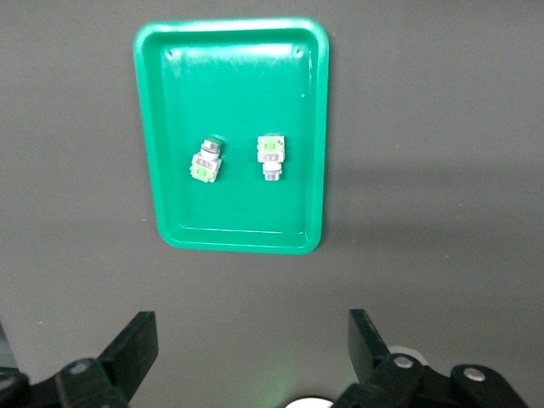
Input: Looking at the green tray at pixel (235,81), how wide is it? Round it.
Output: approximately 10 inches
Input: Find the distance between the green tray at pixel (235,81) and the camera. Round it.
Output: approximately 18 inches
